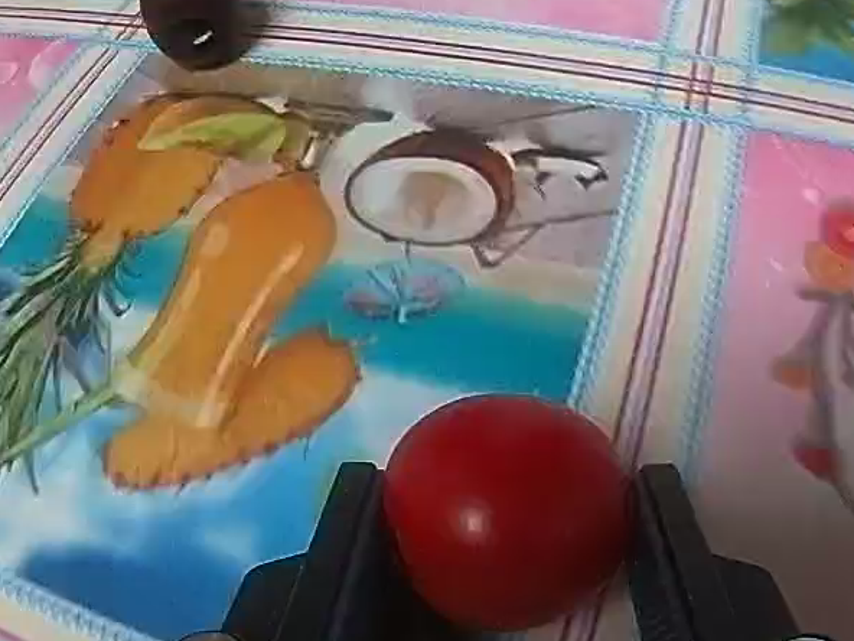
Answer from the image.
Measuring each object's horizontal distance from the right edge of the image, which is farther, the dark plum or the red tomato located at <508, 511>? -> the dark plum
Which way should I push the dark plum to get it closer to the red tomato located at <508, 511>: left or right, from the camera's view? -> right
